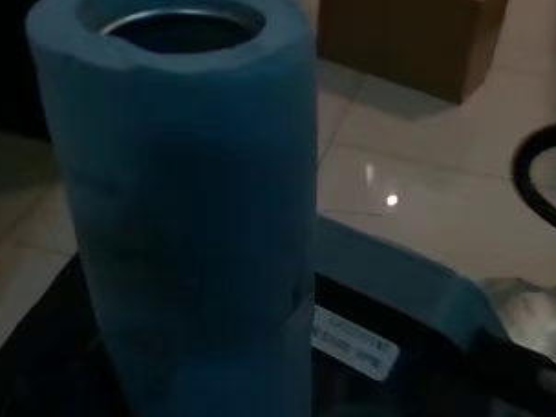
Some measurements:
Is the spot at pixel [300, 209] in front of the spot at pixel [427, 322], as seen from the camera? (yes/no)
yes
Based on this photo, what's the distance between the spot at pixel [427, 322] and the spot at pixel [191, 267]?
Roughly 6.4 cm in a straight line.
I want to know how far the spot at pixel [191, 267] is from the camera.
Depth: 7.4 cm.
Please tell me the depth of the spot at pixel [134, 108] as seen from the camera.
Roughly 6.3 cm from the viewpoint.
